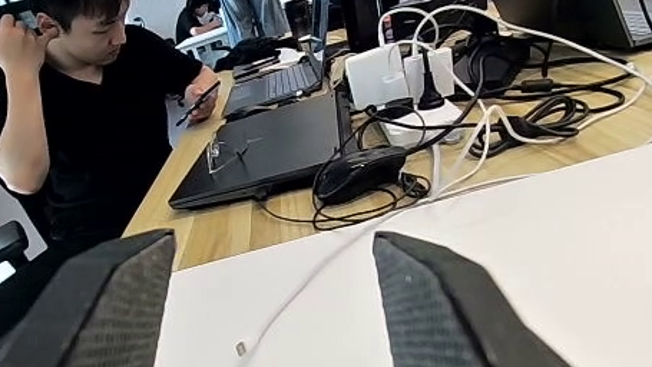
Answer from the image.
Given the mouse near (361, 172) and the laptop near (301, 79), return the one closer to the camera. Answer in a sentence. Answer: The mouse is closer.
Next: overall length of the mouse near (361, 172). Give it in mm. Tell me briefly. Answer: around 98 mm
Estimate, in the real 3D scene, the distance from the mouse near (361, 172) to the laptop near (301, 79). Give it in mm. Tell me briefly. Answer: roughly 464 mm
